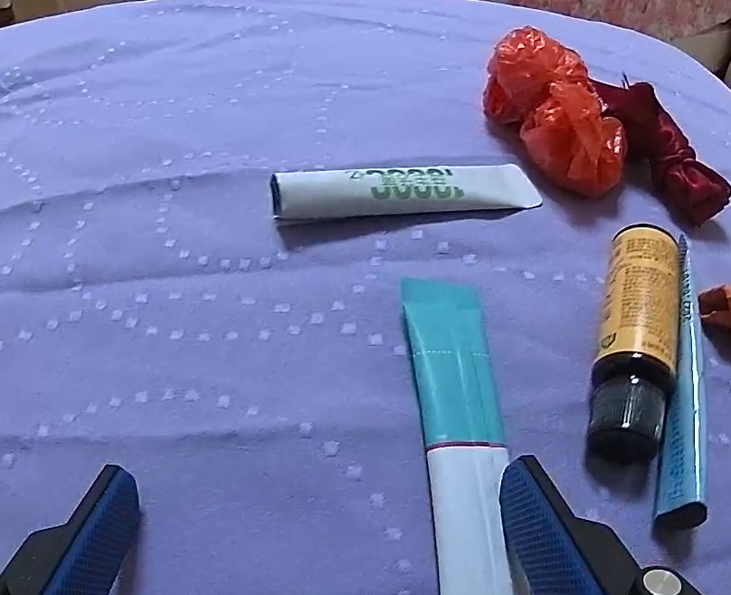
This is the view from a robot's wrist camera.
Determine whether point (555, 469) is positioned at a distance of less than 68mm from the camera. no
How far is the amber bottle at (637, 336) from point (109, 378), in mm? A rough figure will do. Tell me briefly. Roughly 136mm in a straight line.
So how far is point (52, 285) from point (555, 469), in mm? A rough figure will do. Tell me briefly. Estimated: 151mm.
